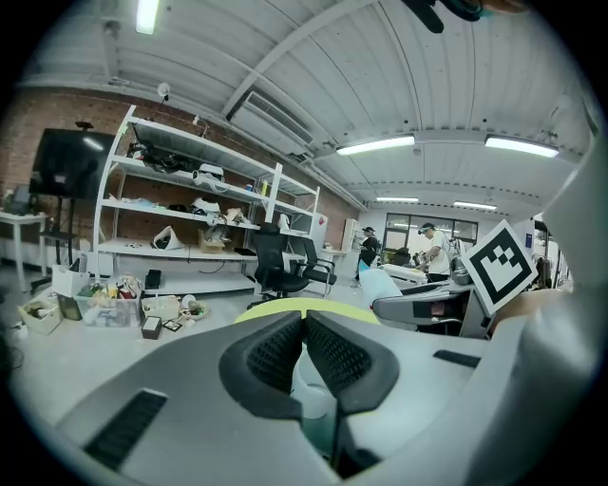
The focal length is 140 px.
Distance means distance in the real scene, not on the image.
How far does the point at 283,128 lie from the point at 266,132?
31.8 cm

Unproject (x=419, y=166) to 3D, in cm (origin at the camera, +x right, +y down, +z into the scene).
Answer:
(269.2, -177.2, 261.7)

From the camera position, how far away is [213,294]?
185.9 centimetres

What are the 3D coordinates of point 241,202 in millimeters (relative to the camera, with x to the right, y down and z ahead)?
(-1138, -712, 2435)

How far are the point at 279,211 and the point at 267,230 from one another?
122.2 centimetres

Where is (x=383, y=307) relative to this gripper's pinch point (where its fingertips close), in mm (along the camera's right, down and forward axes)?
(98, 35, 61)

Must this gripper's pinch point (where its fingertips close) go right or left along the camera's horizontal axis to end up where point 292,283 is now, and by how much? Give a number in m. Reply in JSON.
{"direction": "left", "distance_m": 0.156}

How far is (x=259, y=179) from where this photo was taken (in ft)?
8.21

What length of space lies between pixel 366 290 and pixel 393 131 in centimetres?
299.1

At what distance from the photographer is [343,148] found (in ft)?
7.13

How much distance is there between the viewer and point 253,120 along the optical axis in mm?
1822

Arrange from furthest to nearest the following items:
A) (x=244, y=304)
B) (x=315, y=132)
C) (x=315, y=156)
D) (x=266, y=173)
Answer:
(x=315, y=156) → (x=315, y=132) → (x=266, y=173) → (x=244, y=304)

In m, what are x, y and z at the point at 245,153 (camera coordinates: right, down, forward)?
(-1.101, -1.656, 2.325)

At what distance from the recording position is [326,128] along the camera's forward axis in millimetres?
2257

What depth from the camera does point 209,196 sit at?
6.594ft

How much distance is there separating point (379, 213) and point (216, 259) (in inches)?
249.62

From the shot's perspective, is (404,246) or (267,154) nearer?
(267,154)

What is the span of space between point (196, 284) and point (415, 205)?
24.132ft

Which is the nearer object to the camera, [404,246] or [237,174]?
[237,174]

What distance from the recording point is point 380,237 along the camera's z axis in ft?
19.38

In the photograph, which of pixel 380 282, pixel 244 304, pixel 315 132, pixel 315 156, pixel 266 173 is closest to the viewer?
pixel 380 282

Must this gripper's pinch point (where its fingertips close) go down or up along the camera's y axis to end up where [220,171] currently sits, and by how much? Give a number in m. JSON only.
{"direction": "up", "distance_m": 0.939}

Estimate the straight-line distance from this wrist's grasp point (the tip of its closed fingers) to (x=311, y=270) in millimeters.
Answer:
2466

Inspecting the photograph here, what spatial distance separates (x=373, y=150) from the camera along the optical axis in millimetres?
2639

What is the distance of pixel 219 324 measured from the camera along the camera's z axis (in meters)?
1.31

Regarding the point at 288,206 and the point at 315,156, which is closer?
the point at 288,206

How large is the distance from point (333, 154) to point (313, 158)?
0.52 metres
